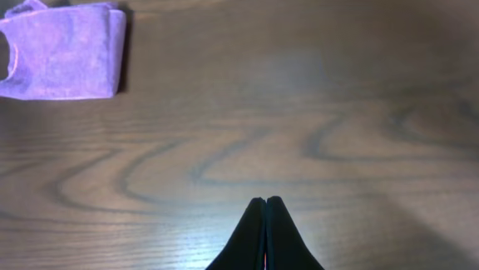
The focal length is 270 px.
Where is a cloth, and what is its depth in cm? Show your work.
Location: (65, 40)
Edge pixels: (63, 7), (63, 99)
Span in the image = 99 − 7 = 92 px
True span ≈ 11.7 cm
Depth = focal length × true span / span in the image = 270 × 11.7 / 92 = 34.3 cm
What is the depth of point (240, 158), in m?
0.314
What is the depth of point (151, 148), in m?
0.333
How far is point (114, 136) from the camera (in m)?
0.344
